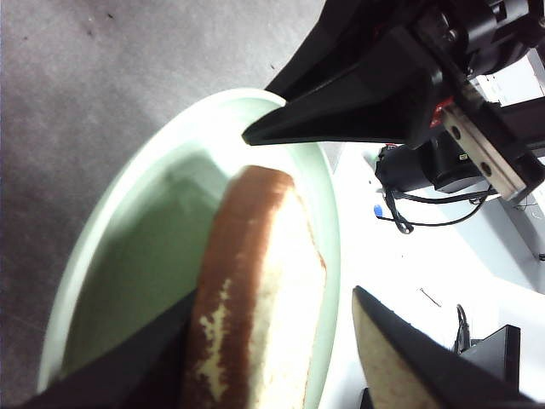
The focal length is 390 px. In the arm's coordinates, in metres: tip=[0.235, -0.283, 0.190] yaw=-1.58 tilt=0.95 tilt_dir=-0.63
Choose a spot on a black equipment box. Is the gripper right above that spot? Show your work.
Black equipment box: at (494, 349)
Where the gripper would land: (282, 297)
Gap right in the picture: about 0.315 m
Gap up in the picture: about -0.014 m
Picture right, in the arm's axes = (cos(yaw), sin(yaw)) = (cos(-1.58), sin(-1.58)) = (-0.009, -1.000)
Picture up, in the arm's axes = (-sin(yaw), cos(yaw)) = (1.000, -0.009)
Move = gap right * picture right + gap up * picture up = 0.315 * (-0.009, -1.000) + (-0.014) * (1.000, -0.009) = (-0.017, -0.315) m
New position = tip + move = (0.235, -0.283) + (-0.017, -0.315) = (0.218, -0.598) m
Length of the move = sqrt((-0.017)^2 + (-0.315)^2) = 0.315 m
Lined up (within 0.02 m)? 0.315 >= 0.02, so no
